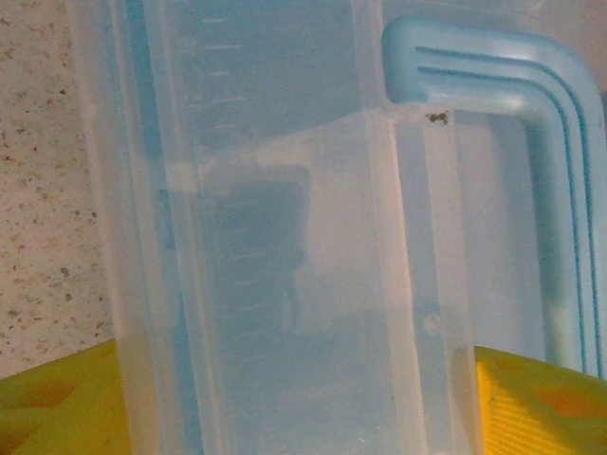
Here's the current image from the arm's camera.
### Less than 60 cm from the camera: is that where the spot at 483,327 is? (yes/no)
yes

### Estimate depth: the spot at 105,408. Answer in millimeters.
roughly 61 mm

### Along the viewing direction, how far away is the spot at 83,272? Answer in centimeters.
roughly 17.3 cm

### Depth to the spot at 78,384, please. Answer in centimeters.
roughly 6.9 cm

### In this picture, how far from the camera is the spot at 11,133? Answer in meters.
roughly 0.163 m

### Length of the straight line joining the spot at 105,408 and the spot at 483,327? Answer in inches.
roughly 9.6 in

